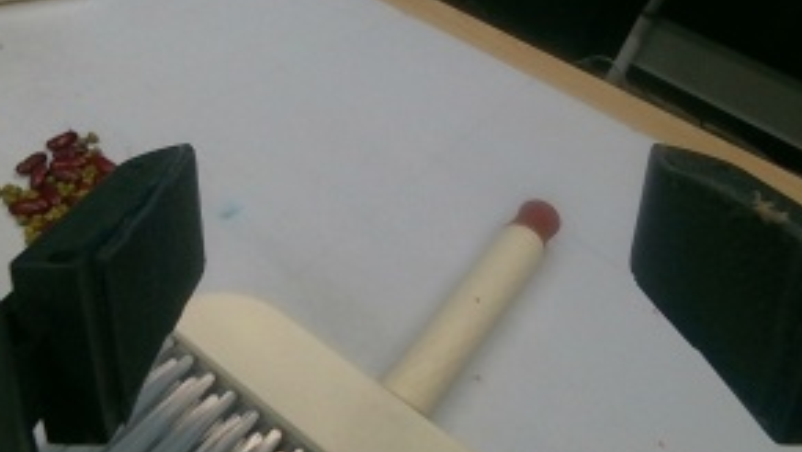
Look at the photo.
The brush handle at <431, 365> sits 8 in from the camera.
